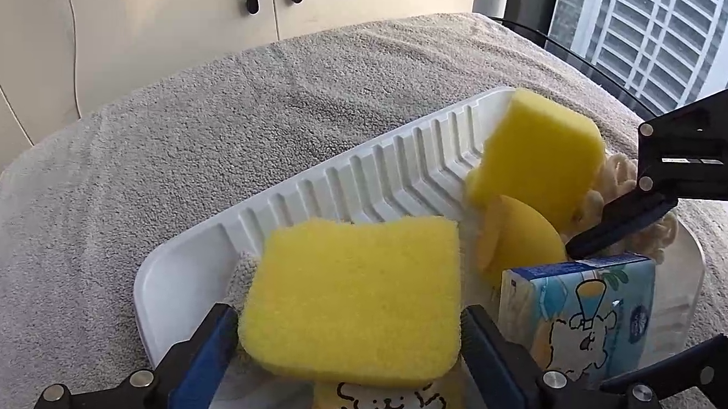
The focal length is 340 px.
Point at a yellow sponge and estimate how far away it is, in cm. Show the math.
Pixel: (362, 304)
Edges: (245, 301), (460, 301)
Span in the image = 460 − 245 = 215 px
Physical span ≈ 6.6 cm
Distance = focal length × physical span ÷ span in the image = 340 × 6.6 ÷ 215 = 10.4 cm
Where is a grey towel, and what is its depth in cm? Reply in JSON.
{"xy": [87, 202], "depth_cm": 19.3}
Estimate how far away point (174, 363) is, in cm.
7.6
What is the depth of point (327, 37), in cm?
33.5
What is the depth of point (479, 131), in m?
0.21
